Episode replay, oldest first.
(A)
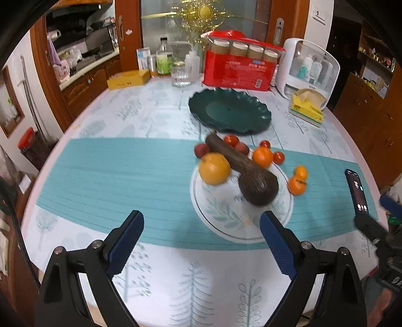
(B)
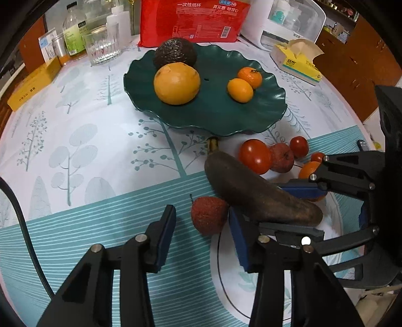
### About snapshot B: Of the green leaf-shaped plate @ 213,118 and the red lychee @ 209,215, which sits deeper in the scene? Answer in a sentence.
Between the green leaf-shaped plate @ 213,118 and the red lychee @ 209,215, the one lying at greater depth is the green leaf-shaped plate.

